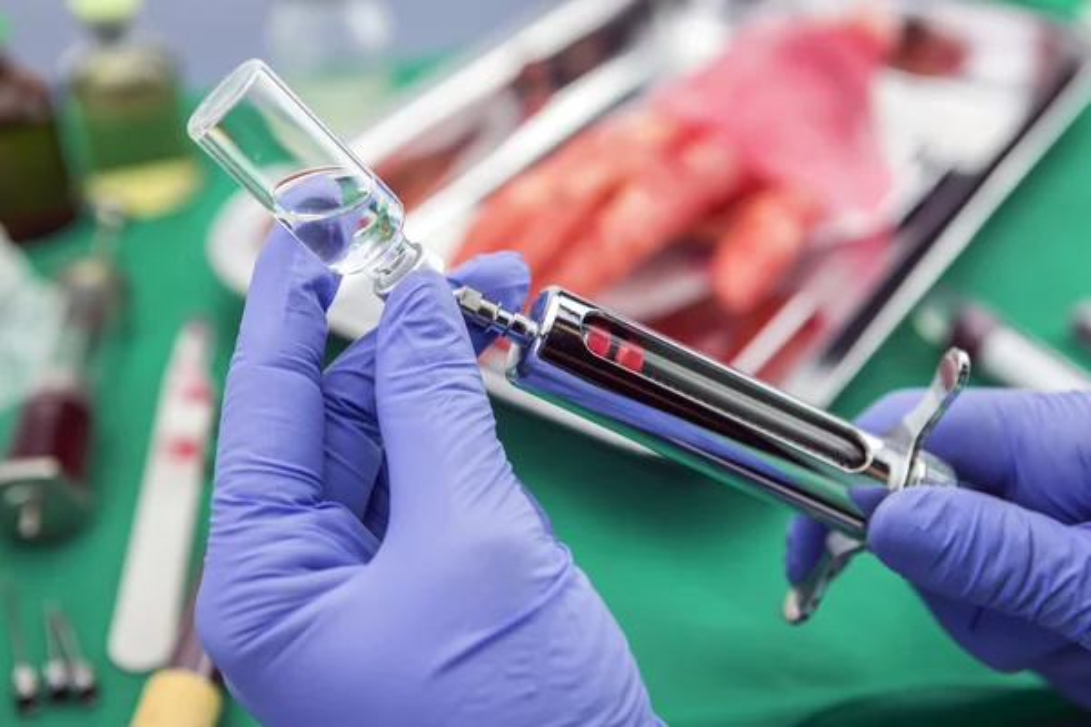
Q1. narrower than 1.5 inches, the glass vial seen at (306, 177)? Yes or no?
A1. Yes

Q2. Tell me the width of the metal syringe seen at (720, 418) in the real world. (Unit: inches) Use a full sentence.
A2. Side to side, the width of the metal syringe seen at (720, 418) is about 0.9 inches.

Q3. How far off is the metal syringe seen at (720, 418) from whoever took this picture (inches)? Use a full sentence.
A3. The range from the camera to the metal syringe seen at (720, 418) is 15.4 inches.

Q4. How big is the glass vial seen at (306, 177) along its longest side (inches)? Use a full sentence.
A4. From one end to the other, the glass vial seen at (306, 177) is roughly 2.1 inches.

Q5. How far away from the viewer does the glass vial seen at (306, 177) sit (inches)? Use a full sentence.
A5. The glass vial seen at (306, 177) lies at roughly 14.4 inches from the camera.

